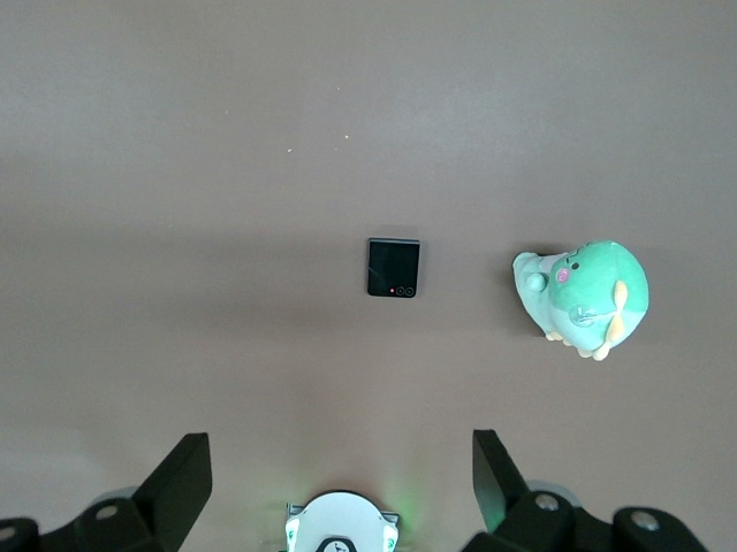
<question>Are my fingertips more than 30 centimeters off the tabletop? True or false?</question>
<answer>true</answer>
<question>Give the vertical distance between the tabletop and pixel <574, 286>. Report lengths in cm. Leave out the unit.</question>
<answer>16.0</answer>
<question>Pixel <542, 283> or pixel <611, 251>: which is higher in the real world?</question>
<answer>pixel <611, 251></answer>
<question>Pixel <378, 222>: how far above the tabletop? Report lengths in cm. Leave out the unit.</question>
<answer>0.0</answer>
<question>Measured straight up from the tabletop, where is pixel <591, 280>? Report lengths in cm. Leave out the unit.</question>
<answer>16.7</answer>
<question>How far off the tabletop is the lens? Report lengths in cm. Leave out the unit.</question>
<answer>63.6</answer>
